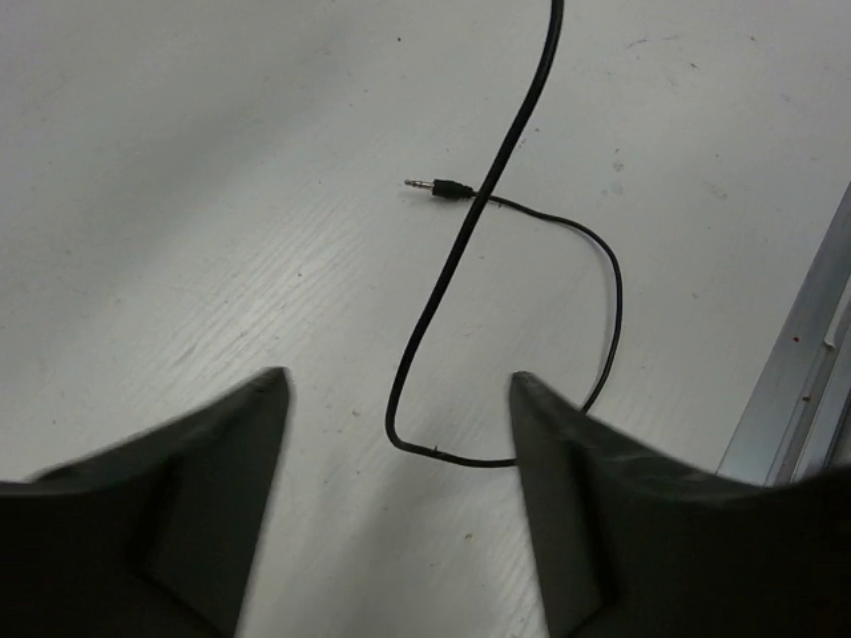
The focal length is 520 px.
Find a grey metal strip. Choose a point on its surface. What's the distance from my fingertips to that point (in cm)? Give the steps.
Where the fingertips would meet: pixel (396, 382), depth ~ 14.9 cm
Grey metal strip: pixel (761, 439), depth ~ 22.0 cm
Ahead = object depth - fingertip depth = 22.0 - 14.9 = 7.1 cm
Right of the fingertips ~ 15.2 cm
Down from the fingertips ~ 3.2 cm
Total distance = sqrt(ahead**2 + right**2 + down**2) = sqrt(7.1**2 + 15.2**2 + 3.2**2) = 17.1 cm
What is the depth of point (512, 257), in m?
0.252
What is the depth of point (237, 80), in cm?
29.7
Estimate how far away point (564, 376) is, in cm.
22.7
